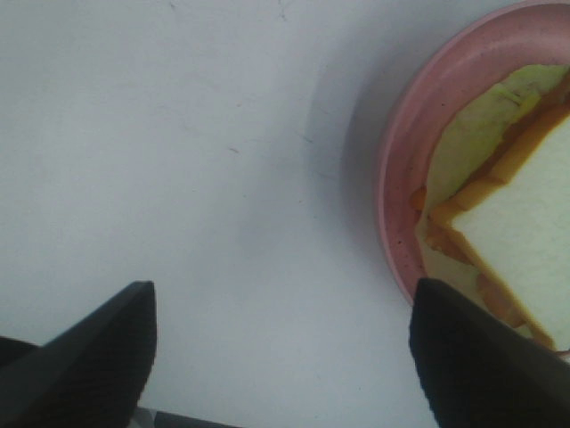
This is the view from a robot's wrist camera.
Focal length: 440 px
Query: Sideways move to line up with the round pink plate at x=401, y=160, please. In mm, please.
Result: That's 73 mm to the right.
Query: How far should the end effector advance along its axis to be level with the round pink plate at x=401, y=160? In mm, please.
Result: About 157 mm, forward only.
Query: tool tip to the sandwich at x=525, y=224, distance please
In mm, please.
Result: About 178 mm.
